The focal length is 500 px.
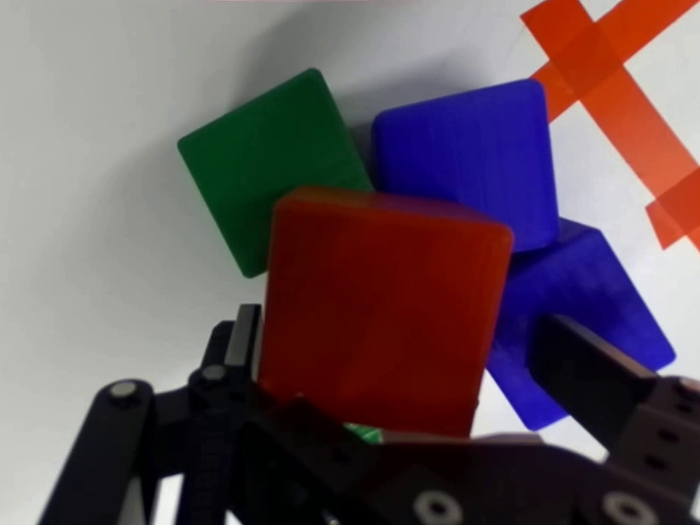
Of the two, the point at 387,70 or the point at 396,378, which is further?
the point at 387,70

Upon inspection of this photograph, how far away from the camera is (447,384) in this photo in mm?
112

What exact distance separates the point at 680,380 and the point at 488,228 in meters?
0.058

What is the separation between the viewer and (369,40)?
0.621 ft

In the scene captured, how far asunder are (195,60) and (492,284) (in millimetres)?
150

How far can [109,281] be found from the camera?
213 millimetres

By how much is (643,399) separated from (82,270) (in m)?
0.209

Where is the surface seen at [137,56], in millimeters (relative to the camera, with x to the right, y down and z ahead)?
(-85, -82, 192)

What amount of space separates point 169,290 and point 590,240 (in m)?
0.162

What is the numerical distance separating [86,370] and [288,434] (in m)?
0.175

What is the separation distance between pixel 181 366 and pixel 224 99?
0.119 meters

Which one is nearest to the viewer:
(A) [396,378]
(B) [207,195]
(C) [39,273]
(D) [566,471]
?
(D) [566,471]

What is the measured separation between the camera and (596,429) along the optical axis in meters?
0.136

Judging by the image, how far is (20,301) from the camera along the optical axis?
21.6cm

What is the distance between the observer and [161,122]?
0.197 metres

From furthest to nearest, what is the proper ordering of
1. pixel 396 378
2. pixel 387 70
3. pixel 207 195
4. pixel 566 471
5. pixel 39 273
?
1. pixel 39 273
2. pixel 387 70
3. pixel 207 195
4. pixel 396 378
5. pixel 566 471

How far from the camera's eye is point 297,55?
0.191m

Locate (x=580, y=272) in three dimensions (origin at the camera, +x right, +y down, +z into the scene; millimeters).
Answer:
(68, 3, 156)

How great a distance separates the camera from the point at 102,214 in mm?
206

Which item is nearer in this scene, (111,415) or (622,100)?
(111,415)

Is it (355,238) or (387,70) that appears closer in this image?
(355,238)

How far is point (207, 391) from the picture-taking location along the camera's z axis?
10.7 cm

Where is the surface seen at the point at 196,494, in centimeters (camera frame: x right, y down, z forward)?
(-2.5, 3.8, 8.0)
